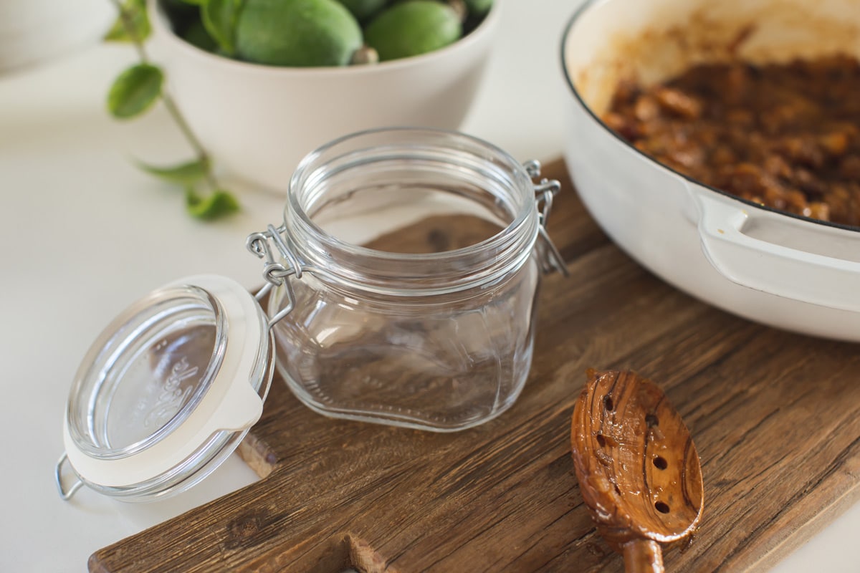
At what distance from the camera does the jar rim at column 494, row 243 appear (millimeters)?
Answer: 408mm
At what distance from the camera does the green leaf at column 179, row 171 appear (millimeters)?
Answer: 574mm
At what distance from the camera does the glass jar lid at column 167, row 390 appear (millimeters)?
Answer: 431mm
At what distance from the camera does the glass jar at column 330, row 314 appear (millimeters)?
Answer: 433mm
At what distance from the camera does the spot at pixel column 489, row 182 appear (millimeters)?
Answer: 471mm
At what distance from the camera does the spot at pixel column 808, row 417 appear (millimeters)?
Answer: 454mm
